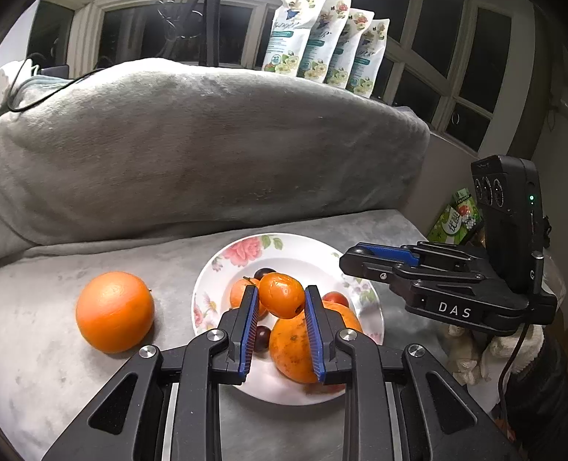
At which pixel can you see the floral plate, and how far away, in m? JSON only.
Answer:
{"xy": [297, 247], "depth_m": 0.258}

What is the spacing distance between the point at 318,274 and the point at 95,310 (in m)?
0.222

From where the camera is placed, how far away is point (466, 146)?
1.306m

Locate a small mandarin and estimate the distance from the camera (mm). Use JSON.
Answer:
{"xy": [281, 295], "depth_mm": 112}

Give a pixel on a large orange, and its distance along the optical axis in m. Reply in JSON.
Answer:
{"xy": [115, 311], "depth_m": 0.124}

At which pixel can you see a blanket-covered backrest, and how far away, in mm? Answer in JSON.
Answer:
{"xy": [198, 147], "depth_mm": 202}

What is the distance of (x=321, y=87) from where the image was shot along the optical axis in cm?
23.0

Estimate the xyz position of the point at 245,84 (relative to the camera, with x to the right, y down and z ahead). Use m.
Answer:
(-0.038, -0.145, 0.189)

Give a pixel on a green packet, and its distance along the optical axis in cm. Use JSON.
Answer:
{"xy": [457, 217], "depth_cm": 58.0}

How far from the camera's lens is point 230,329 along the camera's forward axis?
8.5 cm

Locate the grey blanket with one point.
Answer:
(46, 357)

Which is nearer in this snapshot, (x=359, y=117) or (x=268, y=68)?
(x=359, y=117)

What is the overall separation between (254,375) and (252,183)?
20.6cm

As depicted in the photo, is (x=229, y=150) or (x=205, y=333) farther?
(x=229, y=150)

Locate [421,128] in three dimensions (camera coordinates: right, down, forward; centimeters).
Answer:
(25.2, -18.9, 33.0)

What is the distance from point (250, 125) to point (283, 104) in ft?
0.143

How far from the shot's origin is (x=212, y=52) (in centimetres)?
22.3

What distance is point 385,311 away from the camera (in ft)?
0.780

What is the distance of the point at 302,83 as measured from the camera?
0.718 feet

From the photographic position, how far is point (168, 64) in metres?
0.156

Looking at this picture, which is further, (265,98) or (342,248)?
(342,248)

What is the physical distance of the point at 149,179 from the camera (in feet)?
0.642

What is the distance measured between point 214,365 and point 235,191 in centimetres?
21.9
